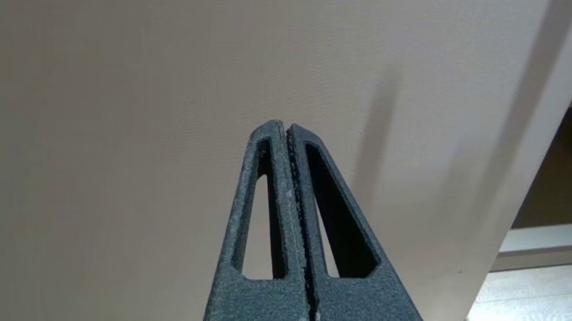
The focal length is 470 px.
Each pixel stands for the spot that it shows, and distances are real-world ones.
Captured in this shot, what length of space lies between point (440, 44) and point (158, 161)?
316 millimetres

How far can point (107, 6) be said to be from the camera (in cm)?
39.0

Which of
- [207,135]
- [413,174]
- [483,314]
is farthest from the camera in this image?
[483,314]

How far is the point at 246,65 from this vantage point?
45.5 centimetres

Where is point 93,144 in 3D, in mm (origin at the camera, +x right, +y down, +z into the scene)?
(-203, -17, 479)

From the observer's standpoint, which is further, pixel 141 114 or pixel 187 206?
pixel 187 206

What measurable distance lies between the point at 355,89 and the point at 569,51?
0.758ft

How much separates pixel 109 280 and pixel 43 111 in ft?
0.924

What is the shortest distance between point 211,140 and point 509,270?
74.8 centimetres

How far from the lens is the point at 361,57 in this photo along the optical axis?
0.476 metres

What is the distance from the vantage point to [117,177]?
1.680 feet

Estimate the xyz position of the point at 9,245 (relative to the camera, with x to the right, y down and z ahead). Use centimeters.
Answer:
(-34.0, 10.5, 55.0)

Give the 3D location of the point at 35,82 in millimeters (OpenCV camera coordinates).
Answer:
(-235, -73, 421)

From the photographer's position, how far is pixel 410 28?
0.465 m

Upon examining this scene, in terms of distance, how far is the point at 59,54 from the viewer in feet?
1.340

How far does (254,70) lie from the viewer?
0.460m

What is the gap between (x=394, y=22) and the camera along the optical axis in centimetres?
45.8

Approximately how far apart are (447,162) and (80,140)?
1.405 ft

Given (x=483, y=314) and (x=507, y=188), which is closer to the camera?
(x=507, y=188)

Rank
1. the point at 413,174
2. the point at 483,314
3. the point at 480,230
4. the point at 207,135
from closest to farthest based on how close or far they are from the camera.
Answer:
the point at 207,135
the point at 413,174
the point at 480,230
the point at 483,314

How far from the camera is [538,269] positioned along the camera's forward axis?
990 mm

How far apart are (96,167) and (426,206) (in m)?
0.421
